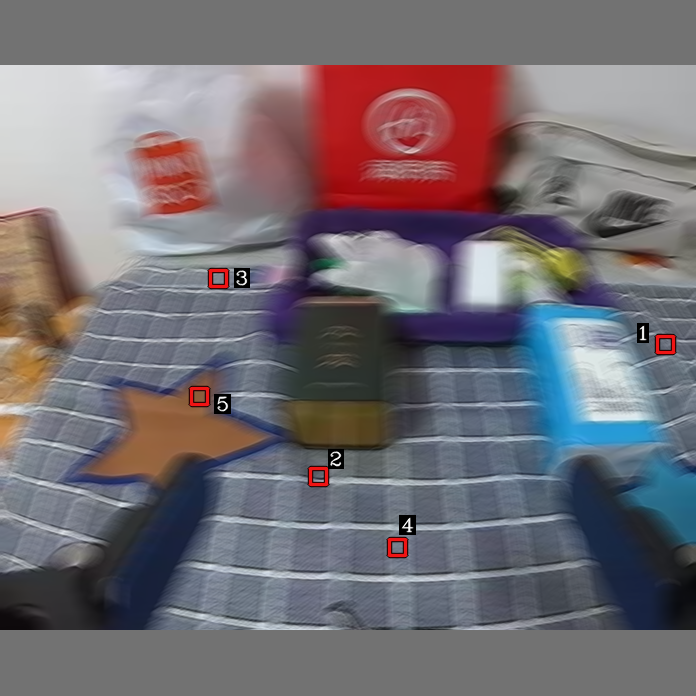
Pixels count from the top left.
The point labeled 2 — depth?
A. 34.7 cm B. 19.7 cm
A
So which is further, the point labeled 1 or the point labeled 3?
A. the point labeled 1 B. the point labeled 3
B
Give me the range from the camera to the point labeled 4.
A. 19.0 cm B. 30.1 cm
B
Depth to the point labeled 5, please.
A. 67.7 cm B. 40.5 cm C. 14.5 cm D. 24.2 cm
B
